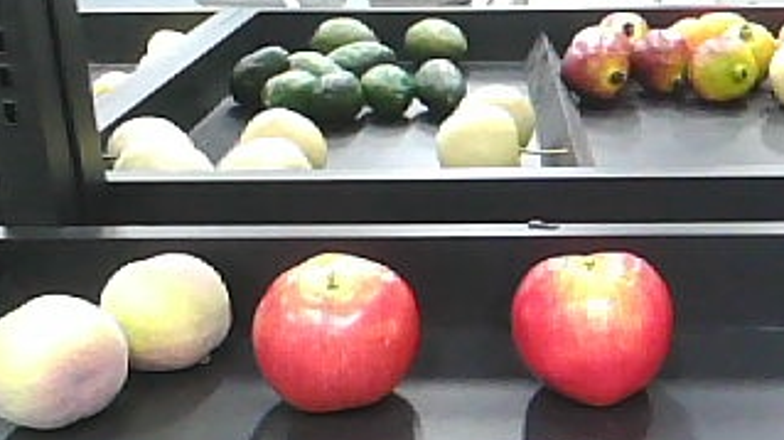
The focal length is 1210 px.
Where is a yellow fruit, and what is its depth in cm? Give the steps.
Position in the image: (47, 360)
Opposite edges: (22, 306), (79, 418)
Size in pixels = √((79 − 22)² + (418 − 306)²) = 126 px
Actual size ≈ 7.2 cm
Depth = focal length × actual size ÷ size in pixels = 1210 × 7.2 ÷ 126 = 69.1 cm
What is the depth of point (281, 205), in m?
0.93
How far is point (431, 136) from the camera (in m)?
1.28
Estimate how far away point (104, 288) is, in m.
0.84
